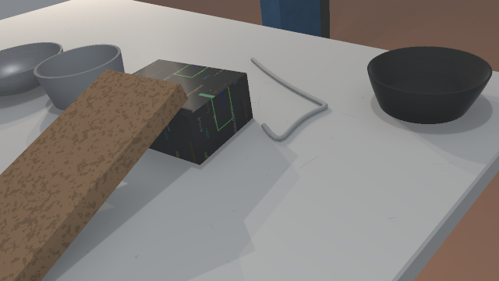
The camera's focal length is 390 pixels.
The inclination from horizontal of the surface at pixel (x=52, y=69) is 83°.
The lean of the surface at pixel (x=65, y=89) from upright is 8°.
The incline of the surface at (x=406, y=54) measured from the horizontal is 75°.
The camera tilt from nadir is 57°.
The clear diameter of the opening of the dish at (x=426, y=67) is 0.11 m.
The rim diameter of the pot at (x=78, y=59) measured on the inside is 0.10 m.
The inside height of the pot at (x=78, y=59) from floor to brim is 0.05 m.
